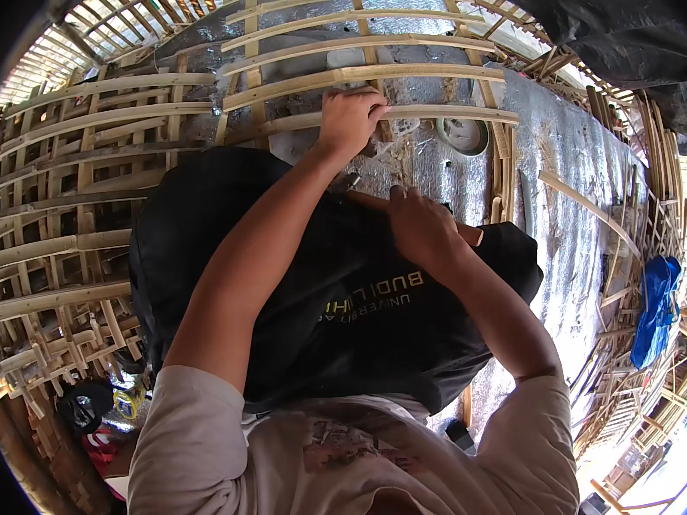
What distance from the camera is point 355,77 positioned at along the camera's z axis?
1.209 ft

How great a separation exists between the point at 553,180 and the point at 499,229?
0.232m

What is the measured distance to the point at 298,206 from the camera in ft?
0.988

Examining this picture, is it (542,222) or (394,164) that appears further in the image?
(542,222)

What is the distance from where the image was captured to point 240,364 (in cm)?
22.8

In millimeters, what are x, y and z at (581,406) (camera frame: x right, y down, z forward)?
(1151, 725, 722)

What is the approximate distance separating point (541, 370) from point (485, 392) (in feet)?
1.472

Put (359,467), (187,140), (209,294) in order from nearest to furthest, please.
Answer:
(359,467), (209,294), (187,140)

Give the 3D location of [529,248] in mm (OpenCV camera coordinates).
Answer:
(332, -20, 387)

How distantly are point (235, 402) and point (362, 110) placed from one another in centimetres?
36.4

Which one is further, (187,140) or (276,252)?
(187,140)

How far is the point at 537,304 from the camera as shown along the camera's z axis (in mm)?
608

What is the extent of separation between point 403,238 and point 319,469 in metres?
0.274

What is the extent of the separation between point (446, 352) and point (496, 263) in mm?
171

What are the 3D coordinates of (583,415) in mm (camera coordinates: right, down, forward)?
(1271, 841, 758)

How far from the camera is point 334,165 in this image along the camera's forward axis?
33.4 centimetres

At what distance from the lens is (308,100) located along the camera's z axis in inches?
17.89

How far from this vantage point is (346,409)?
0.310 metres

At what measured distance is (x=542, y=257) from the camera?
589mm

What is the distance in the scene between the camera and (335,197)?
464 mm

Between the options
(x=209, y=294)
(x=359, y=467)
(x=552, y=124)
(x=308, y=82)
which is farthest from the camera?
(x=552, y=124)

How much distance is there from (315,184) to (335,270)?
0.406 feet

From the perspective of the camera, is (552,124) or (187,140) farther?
(552,124)
